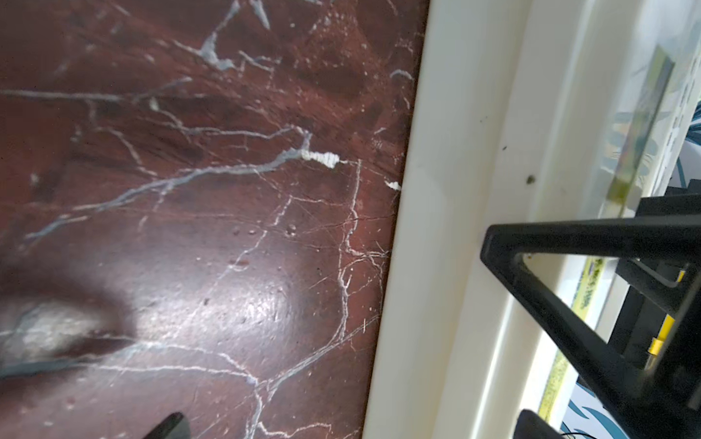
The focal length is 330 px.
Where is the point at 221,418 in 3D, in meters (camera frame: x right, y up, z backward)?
(-0.056, -0.081, -0.139)

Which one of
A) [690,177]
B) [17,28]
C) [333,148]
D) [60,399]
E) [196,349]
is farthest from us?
[690,177]

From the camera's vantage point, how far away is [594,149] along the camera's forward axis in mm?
119

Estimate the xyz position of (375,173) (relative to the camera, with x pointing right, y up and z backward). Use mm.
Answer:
(13, 22, -170)

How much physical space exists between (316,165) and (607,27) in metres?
0.113

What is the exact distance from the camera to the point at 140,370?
0.111 meters

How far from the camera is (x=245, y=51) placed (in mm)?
112

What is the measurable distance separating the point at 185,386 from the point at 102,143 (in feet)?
0.283

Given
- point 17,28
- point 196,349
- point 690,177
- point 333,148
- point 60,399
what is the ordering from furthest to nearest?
1. point 690,177
2. point 333,148
3. point 196,349
4. point 60,399
5. point 17,28

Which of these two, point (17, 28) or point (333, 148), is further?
point (333, 148)

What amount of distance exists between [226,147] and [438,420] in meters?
0.163

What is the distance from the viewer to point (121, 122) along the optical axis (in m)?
0.093

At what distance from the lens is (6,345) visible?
8.6 centimetres

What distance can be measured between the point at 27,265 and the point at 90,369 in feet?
0.118

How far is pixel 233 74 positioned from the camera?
11.1cm

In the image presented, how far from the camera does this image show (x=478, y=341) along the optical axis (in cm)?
15.1

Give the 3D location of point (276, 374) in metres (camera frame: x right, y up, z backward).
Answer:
(-0.036, -0.070, -0.155)

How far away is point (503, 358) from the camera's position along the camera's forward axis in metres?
0.145

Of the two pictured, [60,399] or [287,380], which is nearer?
[60,399]

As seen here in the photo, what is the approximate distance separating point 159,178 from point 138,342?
0.052 metres

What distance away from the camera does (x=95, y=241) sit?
95 millimetres

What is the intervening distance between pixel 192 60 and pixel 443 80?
111 mm
